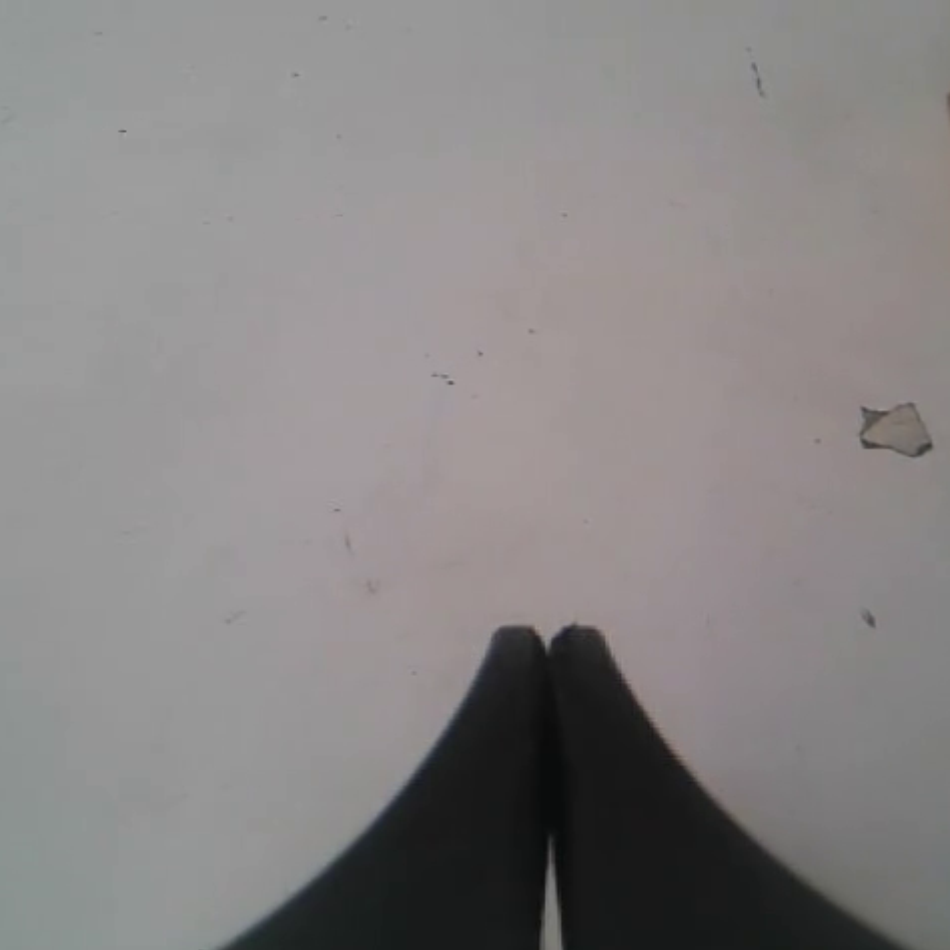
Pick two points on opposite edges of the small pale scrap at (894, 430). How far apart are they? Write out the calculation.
Physical span ≈ 2.1 cm
Opposite edges: (860, 430), (926, 430)
Span in the image = 926 − 860 = 66 px
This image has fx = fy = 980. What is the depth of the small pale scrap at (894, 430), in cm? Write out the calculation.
Distance from the camera = focal length × physical span / span in the image = 980 × 2.1 / 66 = 31.2 cm
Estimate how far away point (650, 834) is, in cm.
7.4
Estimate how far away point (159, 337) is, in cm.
34.4
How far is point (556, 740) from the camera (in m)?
0.09
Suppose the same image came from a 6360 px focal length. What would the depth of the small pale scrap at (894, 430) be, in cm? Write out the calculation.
Distance from the camera = focal length × physical span / span in the image = 6360 × 2.1 / 66 = 202.4 cm
